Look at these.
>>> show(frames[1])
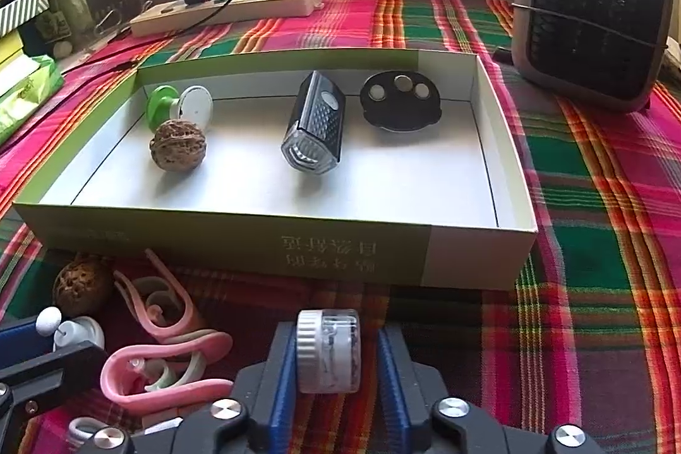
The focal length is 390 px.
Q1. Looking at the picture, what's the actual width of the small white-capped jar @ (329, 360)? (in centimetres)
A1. 1.8 cm

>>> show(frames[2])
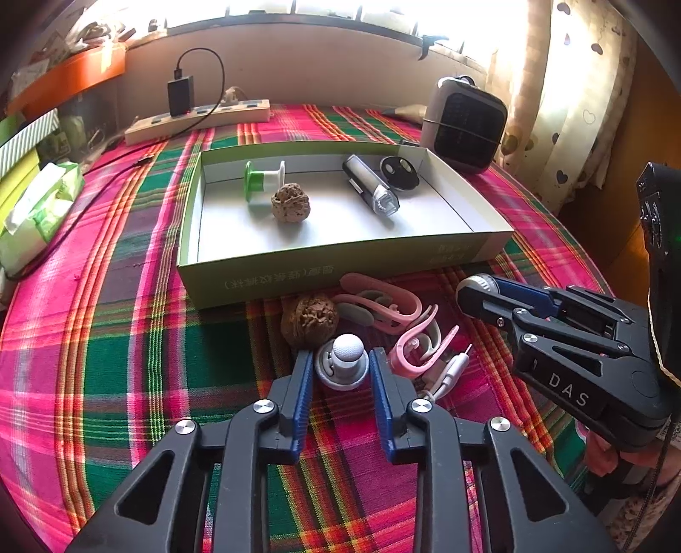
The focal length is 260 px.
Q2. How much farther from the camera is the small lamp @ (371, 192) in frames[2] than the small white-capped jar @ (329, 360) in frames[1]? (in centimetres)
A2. 9.2 cm

